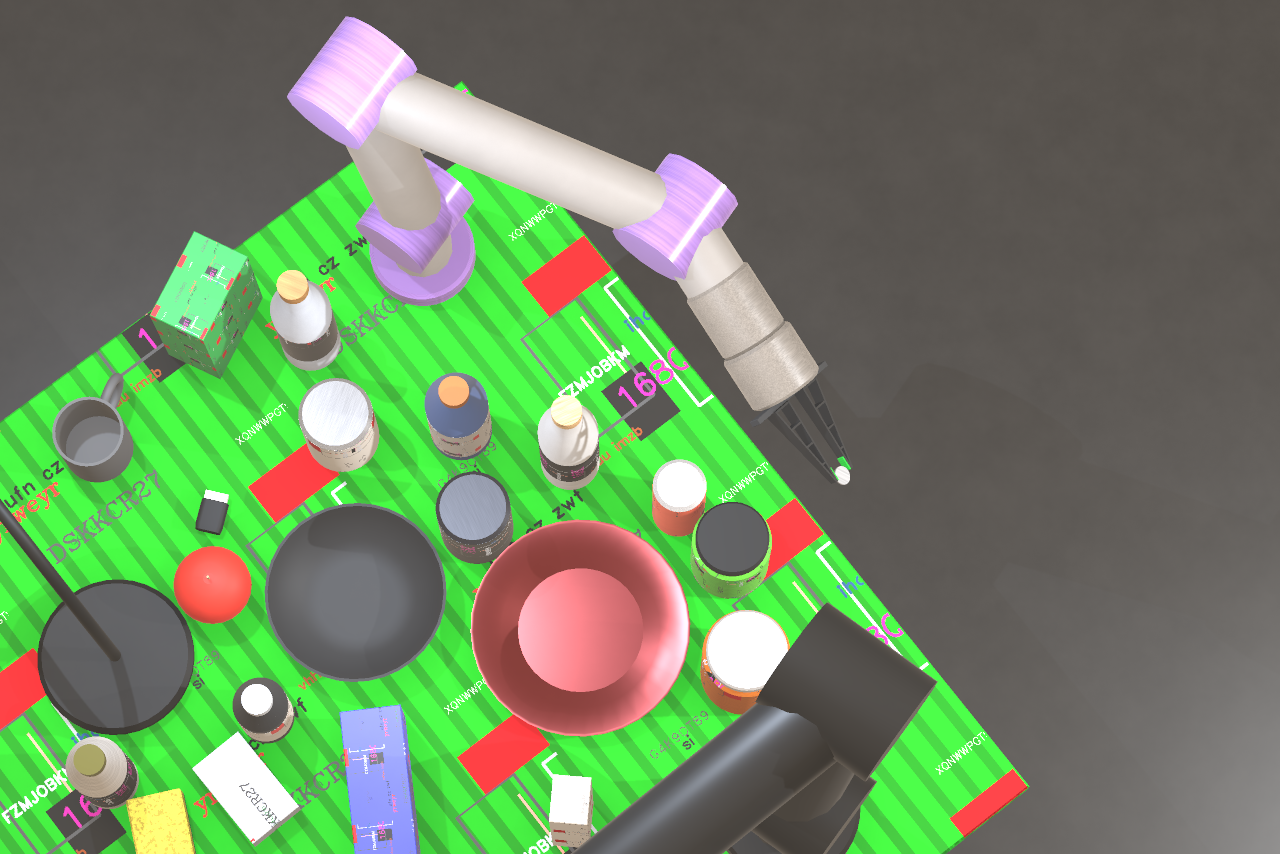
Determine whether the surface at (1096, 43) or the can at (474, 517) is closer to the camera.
The can at (474, 517)
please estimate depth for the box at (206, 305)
3.81 m
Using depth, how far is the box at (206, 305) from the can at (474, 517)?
0.34 m
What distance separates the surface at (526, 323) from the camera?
3.97 m
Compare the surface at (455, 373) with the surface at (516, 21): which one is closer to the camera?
The surface at (455, 373)
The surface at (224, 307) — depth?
3.82 m
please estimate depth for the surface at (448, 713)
3.89 m
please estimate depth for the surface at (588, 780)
3.67 m
